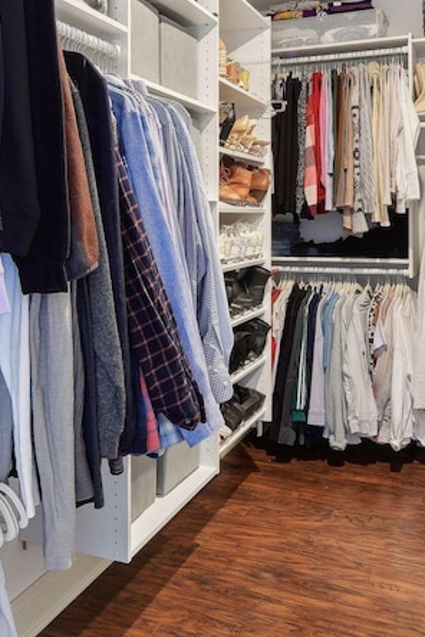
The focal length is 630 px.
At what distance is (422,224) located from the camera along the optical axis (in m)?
3.24

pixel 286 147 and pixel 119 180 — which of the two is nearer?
pixel 119 180

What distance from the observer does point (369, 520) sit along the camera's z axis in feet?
9.03

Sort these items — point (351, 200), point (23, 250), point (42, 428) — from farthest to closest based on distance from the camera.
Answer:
point (351, 200), point (42, 428), point (23, 250)

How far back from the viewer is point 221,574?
2.38 m

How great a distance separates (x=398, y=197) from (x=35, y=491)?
2369mm

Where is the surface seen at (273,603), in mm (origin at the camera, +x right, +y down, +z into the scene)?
(201, 883, 2217)

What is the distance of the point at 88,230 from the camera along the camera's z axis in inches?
46.3

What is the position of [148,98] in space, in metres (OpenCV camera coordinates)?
(-0.19, -0.64, 1.77)

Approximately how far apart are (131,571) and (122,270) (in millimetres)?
1396

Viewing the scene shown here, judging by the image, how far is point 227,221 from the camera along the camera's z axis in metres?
3.15

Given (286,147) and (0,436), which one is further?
(286,147)

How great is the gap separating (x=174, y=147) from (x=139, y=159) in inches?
10.8

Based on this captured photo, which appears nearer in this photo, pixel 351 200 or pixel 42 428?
pixel 42 428

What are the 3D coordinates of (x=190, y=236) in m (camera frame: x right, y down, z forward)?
(-0.06, -0.24, 1.81)

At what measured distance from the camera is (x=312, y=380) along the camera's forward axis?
330cm

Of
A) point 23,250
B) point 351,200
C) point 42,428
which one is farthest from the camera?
point 351,200

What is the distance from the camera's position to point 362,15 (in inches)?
123

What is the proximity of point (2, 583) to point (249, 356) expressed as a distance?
1.89m

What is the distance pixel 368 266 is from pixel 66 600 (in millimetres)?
2097

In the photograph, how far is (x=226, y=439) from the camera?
2.93m

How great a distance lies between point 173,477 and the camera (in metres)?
2.31

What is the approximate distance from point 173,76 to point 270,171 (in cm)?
120
